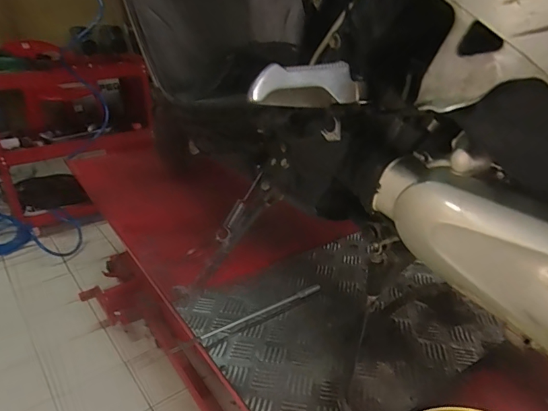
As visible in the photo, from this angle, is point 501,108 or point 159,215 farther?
point 159,215

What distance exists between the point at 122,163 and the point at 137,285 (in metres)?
0.394

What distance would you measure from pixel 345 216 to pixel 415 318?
227mm

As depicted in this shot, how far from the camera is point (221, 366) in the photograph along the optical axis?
0.607 metres

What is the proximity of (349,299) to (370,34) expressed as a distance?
18.74 inches

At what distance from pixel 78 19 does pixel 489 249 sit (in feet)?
7.263

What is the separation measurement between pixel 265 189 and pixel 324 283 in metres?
0.313

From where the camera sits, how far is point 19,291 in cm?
143.8

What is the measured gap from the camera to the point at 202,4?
890mm

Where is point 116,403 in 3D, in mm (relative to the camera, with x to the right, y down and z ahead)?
(-418, 528, 1069)

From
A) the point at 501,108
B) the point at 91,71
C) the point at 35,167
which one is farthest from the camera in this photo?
the point at 35,167

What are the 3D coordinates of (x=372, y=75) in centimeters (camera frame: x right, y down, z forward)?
(12.8, -16.6, 54.2)

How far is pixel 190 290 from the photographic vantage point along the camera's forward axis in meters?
0.587

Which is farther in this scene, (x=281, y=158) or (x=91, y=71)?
(x=91, y=71)

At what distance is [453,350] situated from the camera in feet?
2.088

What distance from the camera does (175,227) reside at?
995 mm

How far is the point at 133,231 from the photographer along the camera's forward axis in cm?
96.6

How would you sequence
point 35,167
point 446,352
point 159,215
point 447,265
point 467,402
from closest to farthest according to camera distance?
point 447,265 < point 467,402 < point 446,352 < point 159,215 < point 35,167

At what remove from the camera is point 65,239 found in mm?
1721

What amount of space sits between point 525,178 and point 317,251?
1.892 ft

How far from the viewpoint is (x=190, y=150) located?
121.2 centimetres

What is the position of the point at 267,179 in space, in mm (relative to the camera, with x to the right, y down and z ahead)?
(-8, -34, 569)

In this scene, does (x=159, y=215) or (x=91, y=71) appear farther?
(x=91, y=71)
